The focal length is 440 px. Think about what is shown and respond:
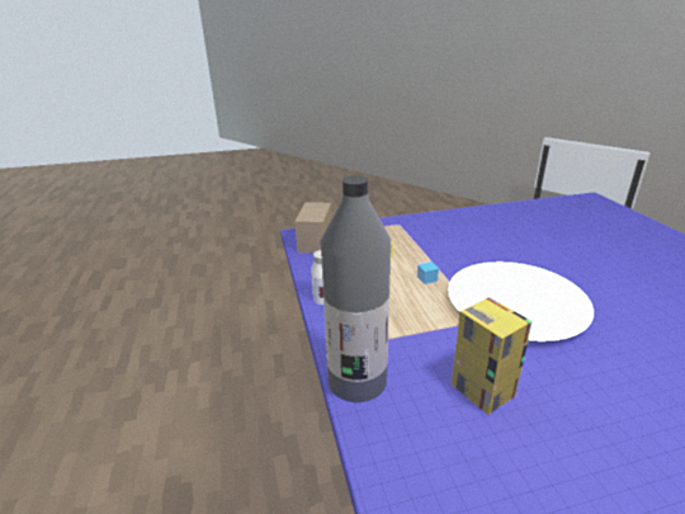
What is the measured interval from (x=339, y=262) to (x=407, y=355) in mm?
261

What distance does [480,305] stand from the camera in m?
0.587

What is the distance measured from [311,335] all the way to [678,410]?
53.8 cm

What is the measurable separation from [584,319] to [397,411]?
37.7 cm

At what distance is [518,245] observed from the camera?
3.325 ft

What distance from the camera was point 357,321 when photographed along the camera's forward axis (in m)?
0.550

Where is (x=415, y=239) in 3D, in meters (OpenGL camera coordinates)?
(0.176, 0.043, -1.055)

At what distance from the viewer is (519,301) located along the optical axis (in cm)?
81.0

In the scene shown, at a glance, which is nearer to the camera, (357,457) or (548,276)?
(357,457)

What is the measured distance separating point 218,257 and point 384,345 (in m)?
2.398

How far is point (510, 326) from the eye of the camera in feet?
1.788

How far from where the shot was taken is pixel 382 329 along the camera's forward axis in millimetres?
574

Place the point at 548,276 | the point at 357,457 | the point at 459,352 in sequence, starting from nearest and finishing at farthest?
the point at 357,457 < the point at 459,352 < the point at 548,276

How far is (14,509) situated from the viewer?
1423mm

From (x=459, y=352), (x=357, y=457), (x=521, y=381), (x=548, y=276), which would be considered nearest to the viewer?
(x=357, y=457)

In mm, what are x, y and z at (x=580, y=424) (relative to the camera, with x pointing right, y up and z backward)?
(313, -220, -575)

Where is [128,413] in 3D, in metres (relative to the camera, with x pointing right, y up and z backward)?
(-0.830, -0.607, -1.746)

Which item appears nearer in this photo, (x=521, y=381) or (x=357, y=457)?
(x=357, y=457)

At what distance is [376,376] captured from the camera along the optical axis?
23.82 inches

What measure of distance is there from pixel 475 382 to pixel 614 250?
61.2 centimetres

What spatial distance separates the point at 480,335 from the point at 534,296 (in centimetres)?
32.5

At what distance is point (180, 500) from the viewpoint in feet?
4.686
